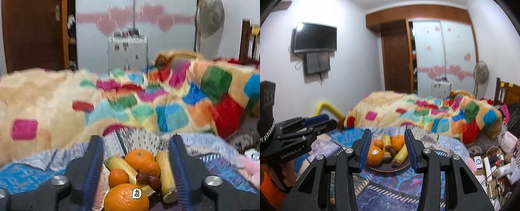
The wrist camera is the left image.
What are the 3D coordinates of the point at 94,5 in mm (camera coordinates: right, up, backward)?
(-366, 1011, -1929)

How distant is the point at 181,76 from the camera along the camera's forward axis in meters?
1.004

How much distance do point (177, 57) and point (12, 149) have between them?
3.155ft

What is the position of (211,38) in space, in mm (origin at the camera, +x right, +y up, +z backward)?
(860, 697, -2000)

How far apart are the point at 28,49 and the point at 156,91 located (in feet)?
7.189

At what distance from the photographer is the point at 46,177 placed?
1.287ft

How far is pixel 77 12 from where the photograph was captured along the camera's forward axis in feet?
6.320

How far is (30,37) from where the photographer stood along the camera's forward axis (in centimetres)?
237.9

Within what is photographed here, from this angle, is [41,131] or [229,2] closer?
[41,131]

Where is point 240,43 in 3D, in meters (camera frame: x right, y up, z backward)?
(1.006, 0.548, -1.658)

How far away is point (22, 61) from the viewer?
2.478 m

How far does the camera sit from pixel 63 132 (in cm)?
62.7

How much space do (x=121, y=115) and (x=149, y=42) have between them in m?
1.645

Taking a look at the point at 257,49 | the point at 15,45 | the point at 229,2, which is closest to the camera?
the point at 257,49

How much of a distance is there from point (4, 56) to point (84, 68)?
1249 millimetres

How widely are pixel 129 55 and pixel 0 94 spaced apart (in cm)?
128.9

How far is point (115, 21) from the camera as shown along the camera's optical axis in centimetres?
203.8

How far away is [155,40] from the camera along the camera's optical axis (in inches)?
86.25

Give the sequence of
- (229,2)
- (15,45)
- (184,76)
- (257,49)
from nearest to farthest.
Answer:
(184,76), (257,49), (229,2), (15,45)

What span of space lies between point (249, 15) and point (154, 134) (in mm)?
1531

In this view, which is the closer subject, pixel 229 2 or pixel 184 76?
pixel 184 76

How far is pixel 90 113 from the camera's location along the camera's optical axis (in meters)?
0.727

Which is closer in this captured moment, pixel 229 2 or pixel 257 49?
pixel 257 49
